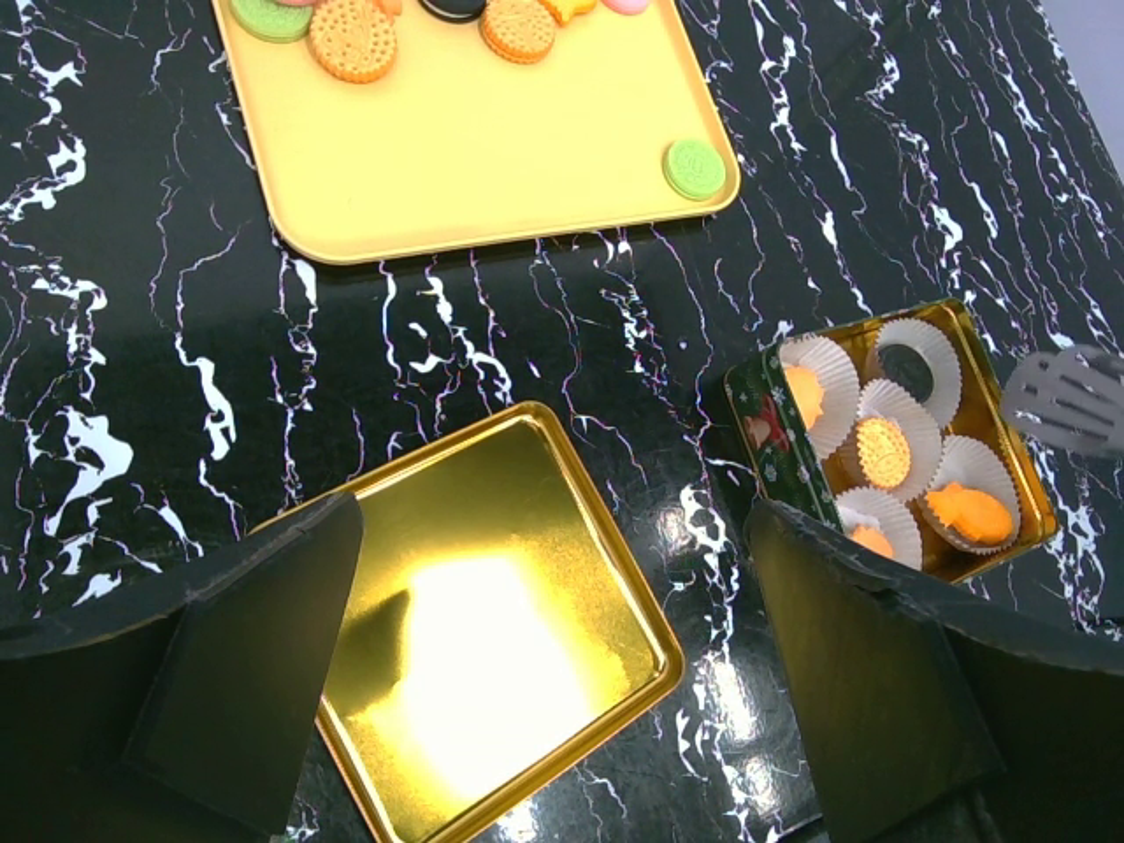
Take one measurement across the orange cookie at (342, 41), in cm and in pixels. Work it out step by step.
True size ≈ 4.9 cm
Edges: (309, 41), (396, 41)
Size in the image = 396 − 309 = 87 px
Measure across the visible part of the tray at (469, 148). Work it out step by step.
True size ≈ 30.6 cm
Edges: (248, 131), (722, 131)
Size in the image = 722 − 248 = 474 px
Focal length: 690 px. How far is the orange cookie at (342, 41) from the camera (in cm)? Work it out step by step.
Depth = focal length × true size / size in the image = 690 × 4.9 / 87 = 38.9 cm
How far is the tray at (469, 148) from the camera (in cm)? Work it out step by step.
Depth = focal length × true size / size in the image = 690 × 30.6 / 474 = 44.5 cm
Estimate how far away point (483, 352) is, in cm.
39.0
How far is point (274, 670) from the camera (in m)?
0.106
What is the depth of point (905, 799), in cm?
8.5
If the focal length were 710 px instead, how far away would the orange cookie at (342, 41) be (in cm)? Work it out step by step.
Depth = focal length × true size / size in the image = 710 × 4.9 / 87 = 40.0 cm
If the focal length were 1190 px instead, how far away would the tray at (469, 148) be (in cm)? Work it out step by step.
Depth = focal length × true size / size in the image = 1190 × 30.6 / 474 = 76.8 cm
